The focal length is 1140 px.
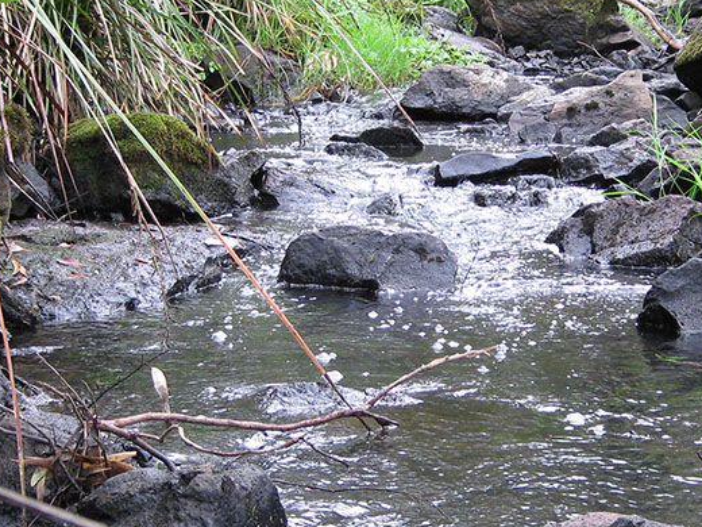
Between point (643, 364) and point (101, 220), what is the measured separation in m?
2.37

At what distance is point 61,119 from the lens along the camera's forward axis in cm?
469

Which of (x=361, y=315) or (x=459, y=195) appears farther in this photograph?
(x=459, y=195)

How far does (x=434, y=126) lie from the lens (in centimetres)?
752

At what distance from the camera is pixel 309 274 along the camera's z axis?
418 centimetres

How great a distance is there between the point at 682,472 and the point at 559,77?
642cm

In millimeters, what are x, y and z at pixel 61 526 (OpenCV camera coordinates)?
(-555, 503, 2274)

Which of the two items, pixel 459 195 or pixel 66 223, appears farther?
pixel 459 195

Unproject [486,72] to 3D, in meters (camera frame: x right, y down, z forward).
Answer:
(0.97, -1.36, 8.02)

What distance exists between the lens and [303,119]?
293 inches

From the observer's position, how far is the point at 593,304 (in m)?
3.92

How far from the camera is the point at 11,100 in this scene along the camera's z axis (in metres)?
4.36

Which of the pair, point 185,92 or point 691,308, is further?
point 185,92

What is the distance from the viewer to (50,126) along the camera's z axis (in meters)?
4.68

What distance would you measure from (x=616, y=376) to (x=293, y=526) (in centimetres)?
124

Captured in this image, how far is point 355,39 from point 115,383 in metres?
4.79

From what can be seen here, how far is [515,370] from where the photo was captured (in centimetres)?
329

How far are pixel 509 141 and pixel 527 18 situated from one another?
308cm

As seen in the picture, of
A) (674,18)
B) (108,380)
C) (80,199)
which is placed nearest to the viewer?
(108,380)

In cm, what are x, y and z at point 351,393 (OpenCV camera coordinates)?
(0, 35, 308)

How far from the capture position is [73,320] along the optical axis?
148 inches

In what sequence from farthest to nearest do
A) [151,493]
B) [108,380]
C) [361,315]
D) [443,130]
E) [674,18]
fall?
[674,18] > [443,130] > [361,315] > [108,380] > [151,493]

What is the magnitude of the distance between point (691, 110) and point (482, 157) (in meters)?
1.74
